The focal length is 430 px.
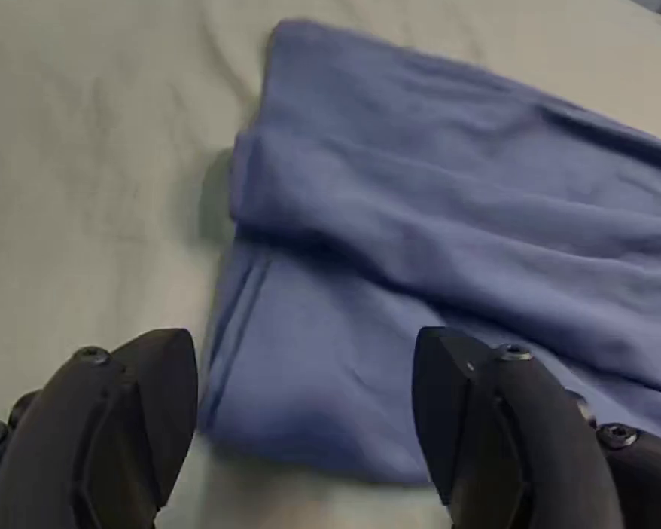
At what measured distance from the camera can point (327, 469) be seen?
13.5 centimetres

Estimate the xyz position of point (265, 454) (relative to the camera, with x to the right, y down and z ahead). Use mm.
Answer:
(-20, 63, 132)

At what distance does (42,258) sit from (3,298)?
2.3 cm

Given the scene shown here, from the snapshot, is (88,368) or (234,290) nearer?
(88,368)

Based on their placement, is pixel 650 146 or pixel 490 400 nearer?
pixel 490 400

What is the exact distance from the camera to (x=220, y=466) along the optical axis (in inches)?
5.04

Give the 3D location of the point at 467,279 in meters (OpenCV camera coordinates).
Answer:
(0.053, 0.007, 0.163)

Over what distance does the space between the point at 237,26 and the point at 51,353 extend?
0.24 m

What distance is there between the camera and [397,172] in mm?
198

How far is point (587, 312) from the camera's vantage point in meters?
0.17

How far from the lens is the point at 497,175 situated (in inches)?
9.03

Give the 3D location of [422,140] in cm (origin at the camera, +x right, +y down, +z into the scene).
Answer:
(5.2, -6.7, 22.7)

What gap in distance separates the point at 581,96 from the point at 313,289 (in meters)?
0.33

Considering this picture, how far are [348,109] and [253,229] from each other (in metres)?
0.10

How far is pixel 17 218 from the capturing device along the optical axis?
14.8 centimetres

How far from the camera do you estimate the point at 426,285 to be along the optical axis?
162 millimetres

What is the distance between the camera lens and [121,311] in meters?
0.14

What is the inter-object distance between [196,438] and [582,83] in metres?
0.43

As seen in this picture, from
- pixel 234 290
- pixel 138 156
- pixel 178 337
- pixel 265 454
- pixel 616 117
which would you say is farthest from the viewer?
pixel 616 117

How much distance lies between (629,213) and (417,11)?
0.26 m

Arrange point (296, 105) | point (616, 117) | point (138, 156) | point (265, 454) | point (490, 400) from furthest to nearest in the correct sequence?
point (616, 117), point (296, 105), point (138, 156), point (265, 454), point (490, 400)

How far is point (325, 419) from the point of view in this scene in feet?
0.47
